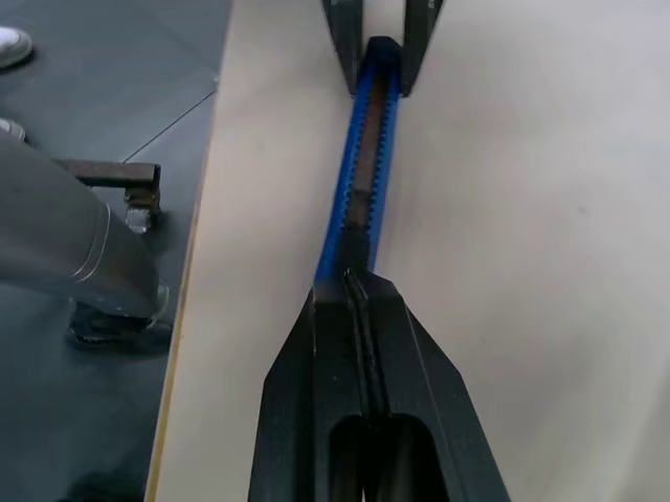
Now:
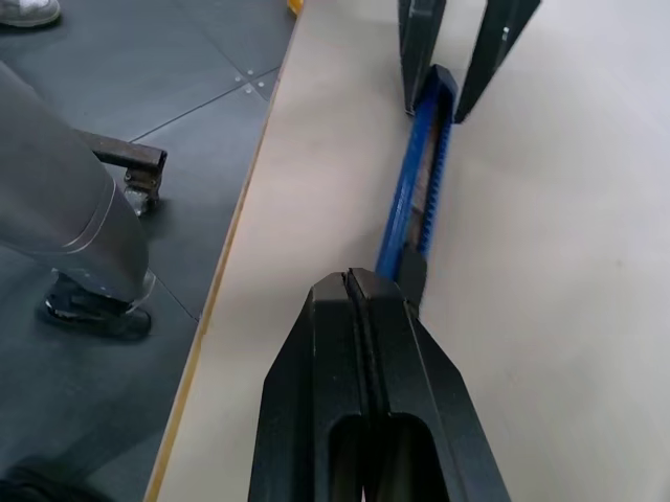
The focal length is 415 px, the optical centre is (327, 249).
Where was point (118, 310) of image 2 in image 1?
[139, 326]
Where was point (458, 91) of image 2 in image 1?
[401, 60]
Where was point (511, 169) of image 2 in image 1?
[464, 132]
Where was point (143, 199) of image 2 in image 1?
[146, 215]
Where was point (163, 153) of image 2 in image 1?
[157, 167]
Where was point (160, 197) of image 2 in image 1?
[162, 210]
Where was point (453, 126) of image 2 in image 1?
[401, 100]
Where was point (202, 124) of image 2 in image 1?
[190, 131]
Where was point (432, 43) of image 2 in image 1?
[362, 22]
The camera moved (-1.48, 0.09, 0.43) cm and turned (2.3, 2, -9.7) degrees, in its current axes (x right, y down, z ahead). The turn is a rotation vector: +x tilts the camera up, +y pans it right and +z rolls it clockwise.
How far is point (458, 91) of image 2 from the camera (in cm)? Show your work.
Same point in image 1: (401, 60)
Lens distortion: small
With the camera's turn undone = (401, 60) rotated by (-2.3, -2, 9.7) degrees = (414, 94)
Disparity in x = 414 - 458 = -44 px
Pixels from centre = 414 - 327 = 87 px
Depth = (focal length * move right - pixels from centre * move ahead) / disparity = (415 * (-1.48) - 87 * 0.43) / (-44) = (-614.2 - 37.41) / (-44) = -651.61 / (-44) = 14.8 cm
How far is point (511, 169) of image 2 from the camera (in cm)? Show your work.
Same point in image 1: (464, 132)
Lens distortion: small
With the camera's turn undone = (464, 132) rotated by (-2.3, -2, 9.7) degrees = (463, 174)
Disparity in x = 463 - 511 = -48 px
Pixels from centre = 463 - 327 = 136 px
Depth = (focal length * move right - pixels from centre * move ahead) / disparity = (415 * (-1.48) - 136 * 0.43) / (-48) = (-614.2 - 58.48) / (-48) = -672.68 / (-48) = 14.0 cm
